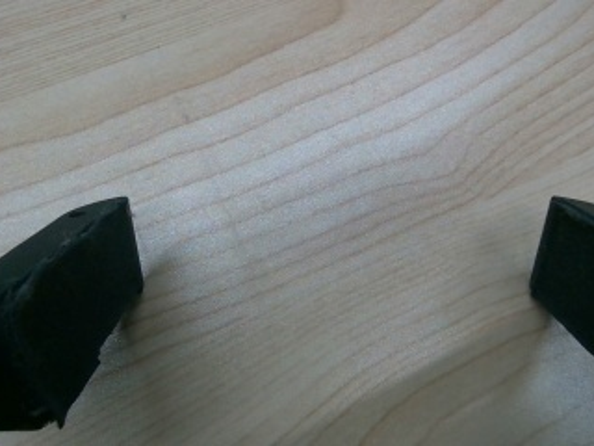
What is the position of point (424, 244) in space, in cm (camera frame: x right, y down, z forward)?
(3.2, 0.5, 10.2)

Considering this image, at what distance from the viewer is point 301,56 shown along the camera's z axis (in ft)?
0.406

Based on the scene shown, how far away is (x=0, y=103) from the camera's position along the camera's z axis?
118mm

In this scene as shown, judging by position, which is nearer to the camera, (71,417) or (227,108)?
(71,417)

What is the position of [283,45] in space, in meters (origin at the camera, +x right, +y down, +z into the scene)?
(-0.004, -0.055, 0.125)

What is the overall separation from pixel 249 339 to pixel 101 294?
0.035 metres

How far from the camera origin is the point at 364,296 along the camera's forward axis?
97 millimetres

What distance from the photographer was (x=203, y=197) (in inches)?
4.21

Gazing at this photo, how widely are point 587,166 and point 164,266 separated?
117mm

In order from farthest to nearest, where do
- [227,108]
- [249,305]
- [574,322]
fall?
[227,108] > [249,305] > [574,322]

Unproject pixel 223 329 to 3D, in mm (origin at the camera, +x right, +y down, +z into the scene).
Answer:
(-17, 25, 95)

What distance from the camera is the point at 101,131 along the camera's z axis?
0.114 m

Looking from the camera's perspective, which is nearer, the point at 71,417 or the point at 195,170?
the point at 71,417

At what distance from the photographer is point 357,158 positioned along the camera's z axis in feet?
0.363

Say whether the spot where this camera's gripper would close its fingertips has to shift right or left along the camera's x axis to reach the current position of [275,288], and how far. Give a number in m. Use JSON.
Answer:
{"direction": "left", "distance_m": 0.018}

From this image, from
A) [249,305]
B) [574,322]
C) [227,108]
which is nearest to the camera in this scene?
[574,322]

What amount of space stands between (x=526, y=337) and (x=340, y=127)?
0.072 meters

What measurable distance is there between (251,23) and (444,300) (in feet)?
0.334

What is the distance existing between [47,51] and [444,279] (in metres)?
0.134

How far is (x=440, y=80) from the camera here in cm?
12.0

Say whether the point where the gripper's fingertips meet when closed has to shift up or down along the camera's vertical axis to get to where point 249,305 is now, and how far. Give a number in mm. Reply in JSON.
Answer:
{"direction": "down", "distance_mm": 18}

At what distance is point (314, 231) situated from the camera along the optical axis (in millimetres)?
103

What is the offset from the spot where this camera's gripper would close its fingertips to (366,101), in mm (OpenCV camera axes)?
(7, -38, 6)

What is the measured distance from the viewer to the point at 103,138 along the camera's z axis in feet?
0.372

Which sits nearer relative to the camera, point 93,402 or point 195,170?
point 93,402

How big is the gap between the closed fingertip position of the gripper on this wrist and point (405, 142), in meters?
0.030

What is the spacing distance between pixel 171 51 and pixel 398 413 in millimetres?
118
